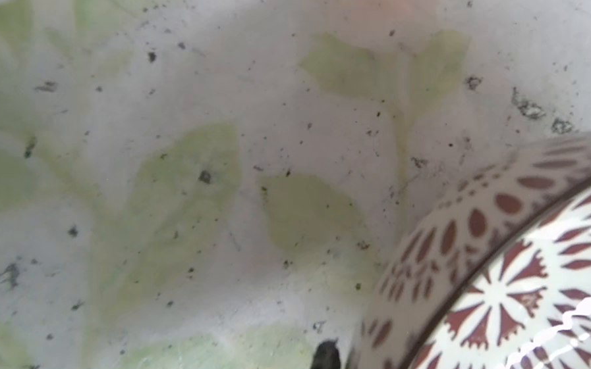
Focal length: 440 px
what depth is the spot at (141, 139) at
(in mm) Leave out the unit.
126
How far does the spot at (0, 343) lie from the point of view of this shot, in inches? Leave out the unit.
5.2
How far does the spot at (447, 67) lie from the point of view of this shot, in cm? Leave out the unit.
13.2
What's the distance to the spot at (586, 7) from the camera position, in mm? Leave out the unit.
132
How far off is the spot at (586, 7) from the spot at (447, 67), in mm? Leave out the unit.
55
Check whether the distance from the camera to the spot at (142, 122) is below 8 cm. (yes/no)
no
